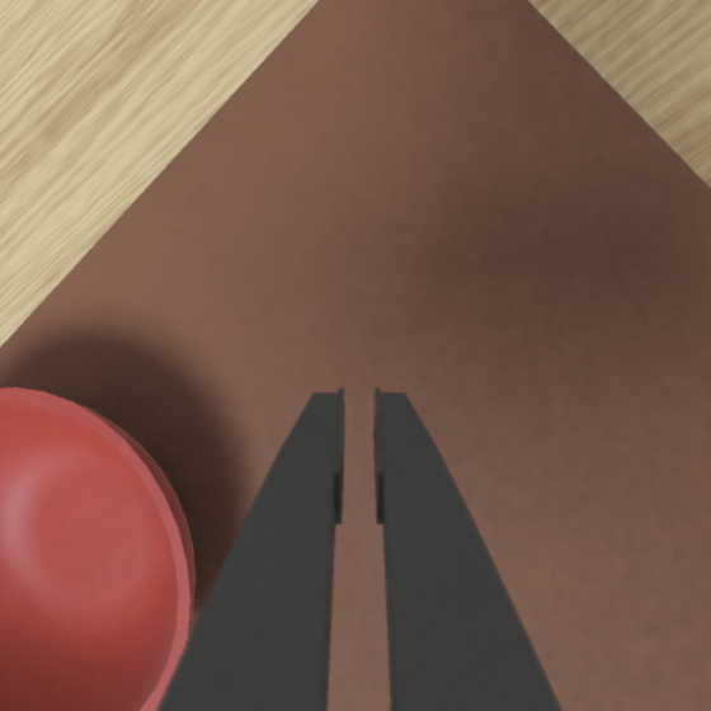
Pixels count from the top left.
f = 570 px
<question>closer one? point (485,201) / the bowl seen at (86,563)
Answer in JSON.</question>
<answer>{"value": "point (485,201)"}</answer>
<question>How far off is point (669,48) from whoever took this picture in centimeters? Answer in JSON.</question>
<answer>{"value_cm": 12.6}</answer>
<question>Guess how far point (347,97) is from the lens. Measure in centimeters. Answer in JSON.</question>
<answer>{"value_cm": 14.4}</answer>
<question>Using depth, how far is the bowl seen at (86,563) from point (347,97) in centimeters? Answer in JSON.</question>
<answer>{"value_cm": 14.9}</answer>
